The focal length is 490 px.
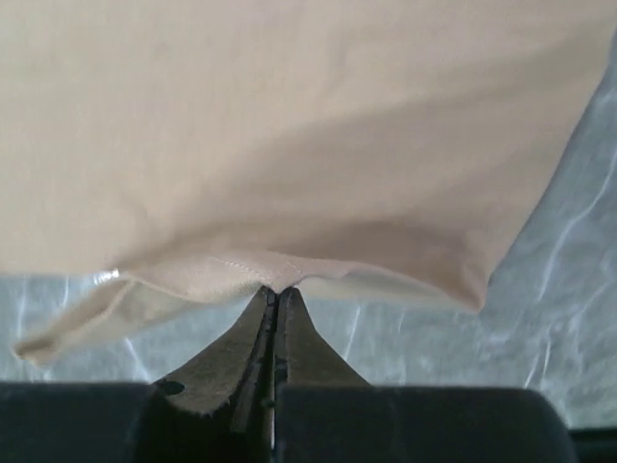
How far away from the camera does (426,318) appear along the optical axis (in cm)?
26.9

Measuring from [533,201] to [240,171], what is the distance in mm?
152

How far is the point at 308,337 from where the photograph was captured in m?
0.102

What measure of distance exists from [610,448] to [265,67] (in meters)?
0.279

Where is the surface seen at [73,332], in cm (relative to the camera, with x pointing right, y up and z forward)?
(-15.1, -6.5, 30.9)

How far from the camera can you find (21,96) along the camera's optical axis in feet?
0.894

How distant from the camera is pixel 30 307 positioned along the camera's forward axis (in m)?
0.307

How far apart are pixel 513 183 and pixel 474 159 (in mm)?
23

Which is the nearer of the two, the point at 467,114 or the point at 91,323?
the point at 467,114

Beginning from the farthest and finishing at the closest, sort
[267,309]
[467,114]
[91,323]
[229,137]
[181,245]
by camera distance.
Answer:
[91,323], [181,245], [229,137], [467,114], [267,309]

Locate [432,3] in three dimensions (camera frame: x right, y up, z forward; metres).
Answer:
(0.058, 0.108, 0.231)

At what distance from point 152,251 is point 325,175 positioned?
11.2 cm

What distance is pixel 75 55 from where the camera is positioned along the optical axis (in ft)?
0.860

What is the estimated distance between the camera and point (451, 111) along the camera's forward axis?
242mm

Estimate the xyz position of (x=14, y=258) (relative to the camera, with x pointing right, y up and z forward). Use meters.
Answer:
(-0.185, -0.017, 0.300)

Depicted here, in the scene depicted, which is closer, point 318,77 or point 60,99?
point 318,77

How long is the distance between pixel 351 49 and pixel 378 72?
0.057ft

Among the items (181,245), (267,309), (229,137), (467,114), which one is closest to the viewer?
(267,309)

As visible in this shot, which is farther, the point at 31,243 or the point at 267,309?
the point at 31,243

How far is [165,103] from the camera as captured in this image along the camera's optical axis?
262 mm

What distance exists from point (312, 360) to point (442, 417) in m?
0.057

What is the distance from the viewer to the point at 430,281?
0.263 meters

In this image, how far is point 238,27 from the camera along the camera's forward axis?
247mm
